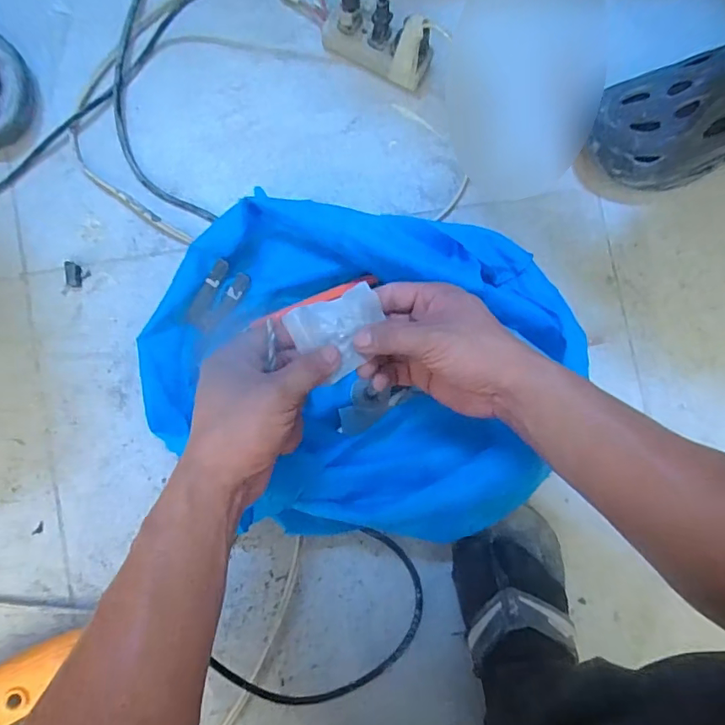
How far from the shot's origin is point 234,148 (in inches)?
20.60

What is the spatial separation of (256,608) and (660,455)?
38.6 cm

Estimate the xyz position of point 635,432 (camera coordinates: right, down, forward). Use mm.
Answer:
(166, 42, 307)

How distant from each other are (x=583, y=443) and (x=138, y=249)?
0.441 m

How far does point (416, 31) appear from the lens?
0.481 metres

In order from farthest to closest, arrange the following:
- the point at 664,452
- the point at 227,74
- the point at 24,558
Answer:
the point at 227,74, the point at 24,558, the point at 664,452

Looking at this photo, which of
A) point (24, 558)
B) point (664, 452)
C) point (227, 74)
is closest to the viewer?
point (664, 452)

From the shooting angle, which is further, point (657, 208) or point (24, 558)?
point (657, 208)

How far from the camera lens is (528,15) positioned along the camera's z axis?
0.562 meters

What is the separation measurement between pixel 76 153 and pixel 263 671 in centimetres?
53.7

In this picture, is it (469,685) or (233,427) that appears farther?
(469,685)

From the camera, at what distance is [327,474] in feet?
1.336

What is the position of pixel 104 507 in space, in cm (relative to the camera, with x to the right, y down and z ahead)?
(-24.9, 14.0, 48.7)

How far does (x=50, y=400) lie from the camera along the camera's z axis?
488mm

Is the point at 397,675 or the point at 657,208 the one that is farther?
the point at 657,208

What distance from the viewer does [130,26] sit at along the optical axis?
0.503 meters

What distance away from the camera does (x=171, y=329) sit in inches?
18.68

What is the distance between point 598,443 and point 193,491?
244 millimetres

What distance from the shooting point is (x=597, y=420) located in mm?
313

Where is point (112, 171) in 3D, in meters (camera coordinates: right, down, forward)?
(-0.249, -0.190, 0.502)

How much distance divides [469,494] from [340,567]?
0.575ft

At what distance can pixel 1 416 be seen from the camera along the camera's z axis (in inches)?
19.18

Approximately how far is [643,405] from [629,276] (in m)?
0.138
